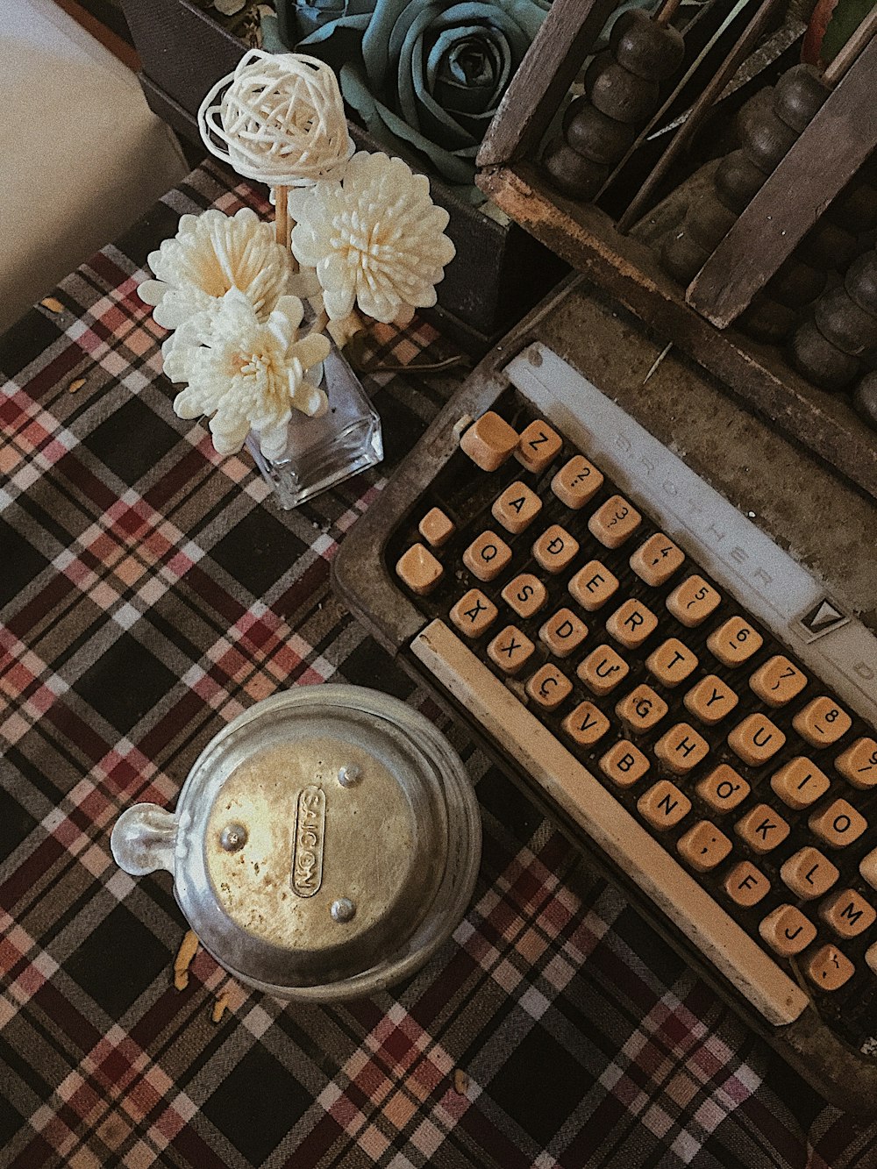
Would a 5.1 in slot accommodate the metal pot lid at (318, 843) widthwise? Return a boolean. true
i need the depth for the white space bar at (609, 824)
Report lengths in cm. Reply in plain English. The range from the camera to the white space bar at (609, 824) is 45.0 cm.
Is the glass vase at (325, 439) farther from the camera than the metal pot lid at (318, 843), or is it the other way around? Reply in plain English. Checking the glass vase at (325, 439) against the metal pot lid at (318, 843), the farther from the camera turns out to be the glass vase.
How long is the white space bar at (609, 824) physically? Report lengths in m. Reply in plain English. The longest visible dimension of the white space bar at (609, 824) is 0.172 m.
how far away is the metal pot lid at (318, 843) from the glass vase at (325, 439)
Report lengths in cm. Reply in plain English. Measured in 3D, the distance from the glass vase at (325, 439) to the metal pot lid at (318, 843) is 17.0 cm.
